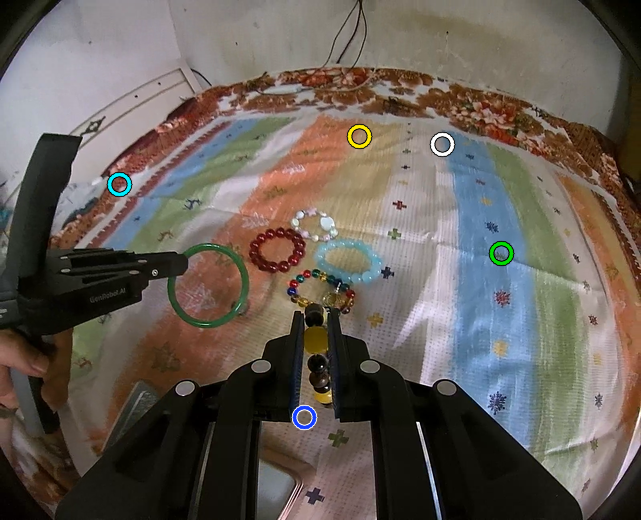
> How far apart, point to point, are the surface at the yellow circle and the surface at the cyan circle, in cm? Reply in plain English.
It's about 66 centimeters.
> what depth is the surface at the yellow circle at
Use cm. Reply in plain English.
The surface at the yellow circle sits about 47 centimeters away.
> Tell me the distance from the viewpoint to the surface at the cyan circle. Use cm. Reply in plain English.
51 centimeters.
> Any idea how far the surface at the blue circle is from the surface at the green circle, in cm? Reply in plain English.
Roughly 30 centimeters in a straight line.
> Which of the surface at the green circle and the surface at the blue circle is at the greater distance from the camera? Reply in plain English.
The surface at the green circle is the more distant one.
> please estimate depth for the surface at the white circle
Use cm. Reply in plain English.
About 44 centimeters.
